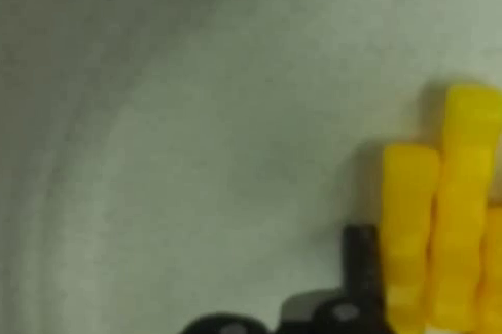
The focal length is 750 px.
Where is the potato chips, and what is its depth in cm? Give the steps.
Position in the image: (465, 216)
Endpoints: (439, 328), (479, 86)
Apparent size = sqrt((479 - 439)^2 + (328 - 86)^2) = 245 px
Physical size ≈ 5.3 cm
Depth = focal length * physical size / apparent size = 750 * 5.3 / 245 = 16.2 cm
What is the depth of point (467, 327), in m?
0.166
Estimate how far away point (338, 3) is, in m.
0.158
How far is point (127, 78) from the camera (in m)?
0.160
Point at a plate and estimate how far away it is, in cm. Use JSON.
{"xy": [250, 42], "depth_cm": 16.0}
